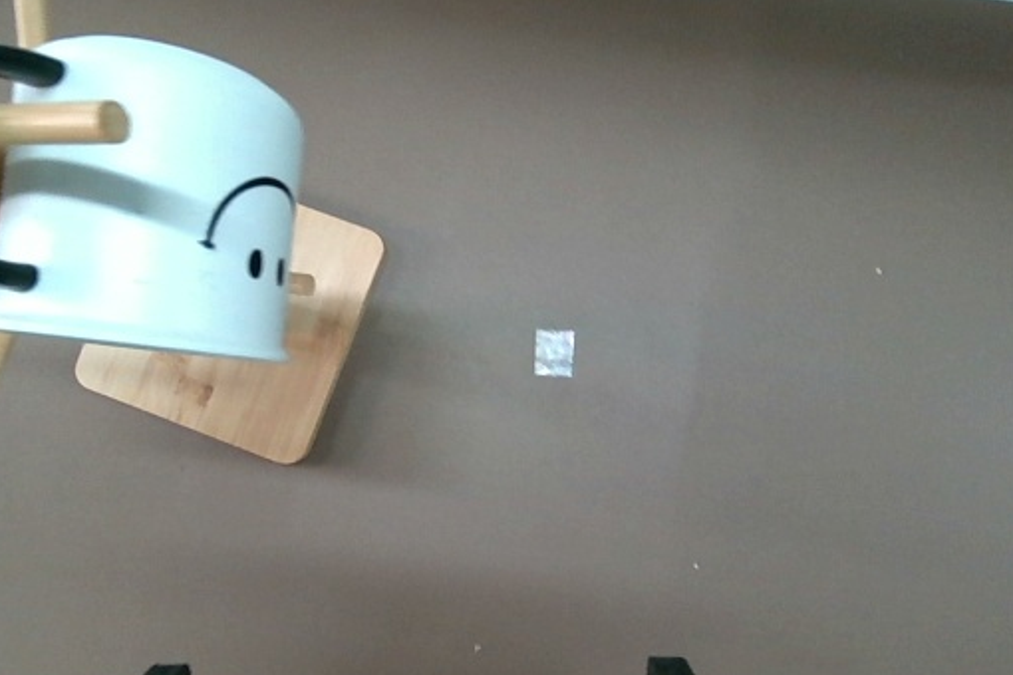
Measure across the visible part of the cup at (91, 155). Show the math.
Actual span ≈ 8.6 cm
Endpoints: (73, 337), (103, 37)
Span in pixels = √((103 - 73)² + (337 - 37)²) = 301 px
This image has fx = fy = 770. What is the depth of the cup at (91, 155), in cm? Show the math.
Distance from the camera = focal length × actual span / span in pixels = 770 × 8.6 / 301 = 22.0 cm
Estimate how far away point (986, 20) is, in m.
0.502
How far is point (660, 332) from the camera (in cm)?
49.4
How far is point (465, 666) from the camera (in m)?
0.481
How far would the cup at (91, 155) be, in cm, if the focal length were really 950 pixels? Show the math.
Distance from the camera = focal length × actual span / span in pixels = 950 × 8.6 / 301 = 27.1 cm
